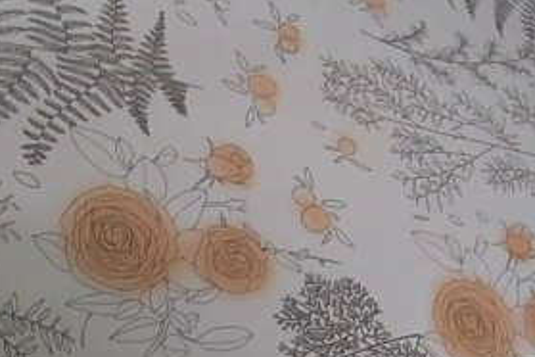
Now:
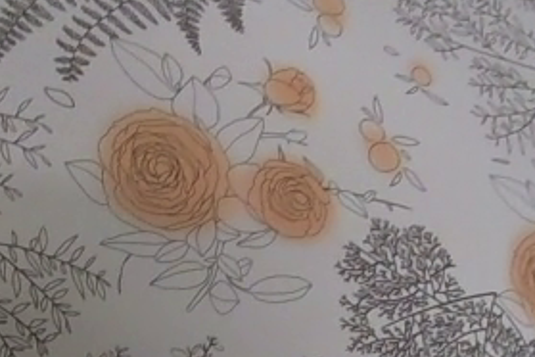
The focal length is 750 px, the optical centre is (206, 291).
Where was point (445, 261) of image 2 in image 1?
[373, 308]
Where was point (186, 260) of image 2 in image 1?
[141, 316]
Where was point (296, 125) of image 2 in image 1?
[235, 194]
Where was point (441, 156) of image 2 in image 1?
[367, 216]
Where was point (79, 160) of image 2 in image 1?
[45, 233]
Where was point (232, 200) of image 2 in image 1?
[181, 262]
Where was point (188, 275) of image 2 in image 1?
[143, 329]
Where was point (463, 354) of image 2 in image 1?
out of view
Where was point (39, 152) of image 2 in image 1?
[9, 227]
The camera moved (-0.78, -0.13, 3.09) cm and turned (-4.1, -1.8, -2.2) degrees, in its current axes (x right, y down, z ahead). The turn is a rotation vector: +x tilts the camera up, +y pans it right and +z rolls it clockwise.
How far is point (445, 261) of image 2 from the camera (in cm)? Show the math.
Same point in image 1: (373, 308)
Lens distortion: small
With the camera's turn undone = (373, 308) rotated by (4.1, 1.8, 2.2) degrees = (398, 261)
Parallax in x = 398 − 445 = -47 px
Pixels from centre = 398 − 206 = 192 px
Depth = (focal length × move right − pixels from centre × move ahead) / parallax = (750 × (-0.78) − 192 × 3.09) / (-47) = (-585 − 593.28) / (-47) = -1178.28 / (-47) = 25.1 cm
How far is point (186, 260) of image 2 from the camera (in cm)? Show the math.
Same point in image 1: (141, 316)
Lens distortion: small
With the camera's turn undone = (141, 316) rotated by (4.1, 1.8, 2.2) degrees = (165, 260)
Parallax in x = 165 − 186 = -21 px
Pixels from centre = 165 − 206 = -41 px
Depth = (focal length × move right − pixels from centre × move ahead) / parallax = (750 × (-0.78) − (-41) × 3.09) / (-21) = (-585 − (-126.69)) / (-21) = -458.31 / (-21) = 21.8 cm
